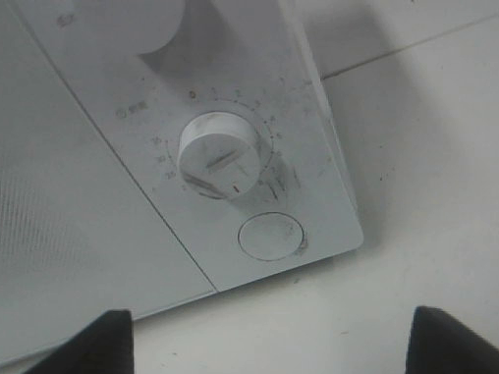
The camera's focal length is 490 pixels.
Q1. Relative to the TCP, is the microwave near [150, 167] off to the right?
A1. no

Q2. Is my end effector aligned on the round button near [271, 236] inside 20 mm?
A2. no

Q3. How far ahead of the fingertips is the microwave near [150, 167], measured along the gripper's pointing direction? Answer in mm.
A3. 126 mm

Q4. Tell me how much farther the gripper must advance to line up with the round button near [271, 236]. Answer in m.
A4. 0.142 m

